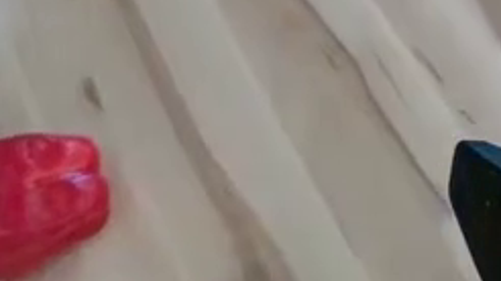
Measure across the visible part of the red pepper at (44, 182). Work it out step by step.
Physical size ~ 6.5 cm
Endpoints: (44, 135), (44, 263)
Size in pixels = 263 - 135 = 128 px
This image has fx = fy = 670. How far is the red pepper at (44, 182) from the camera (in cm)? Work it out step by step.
Distance = focal length * physical size / size in pixels = 670 * 6.5 / 128 = 34.0 cm
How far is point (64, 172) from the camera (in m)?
0.33
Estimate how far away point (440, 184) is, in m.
0.36
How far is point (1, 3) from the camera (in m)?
0.44
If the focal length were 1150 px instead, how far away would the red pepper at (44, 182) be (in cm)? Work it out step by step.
Distance = focal length * physical size / size in pixels = 1150 * 6.5 / 128 = 58.4 cm
